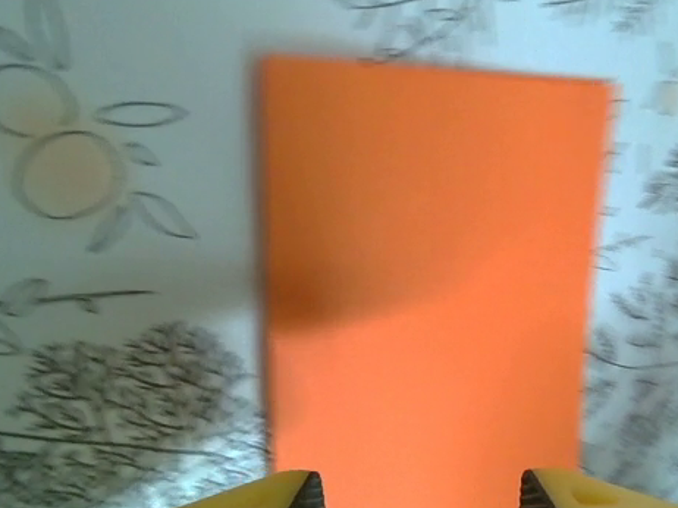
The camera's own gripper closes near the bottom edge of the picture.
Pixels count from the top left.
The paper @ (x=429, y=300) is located 43 millimeters from the end effector's fingertips.
